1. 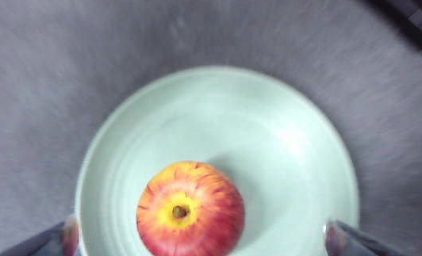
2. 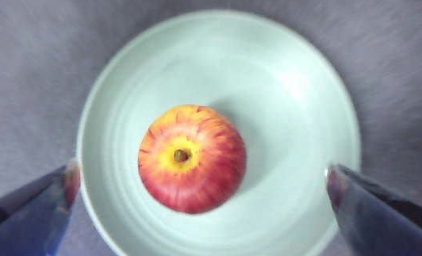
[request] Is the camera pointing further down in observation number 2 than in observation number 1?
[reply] yes
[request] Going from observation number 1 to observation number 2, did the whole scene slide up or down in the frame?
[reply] up
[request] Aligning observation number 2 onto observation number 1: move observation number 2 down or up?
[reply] down
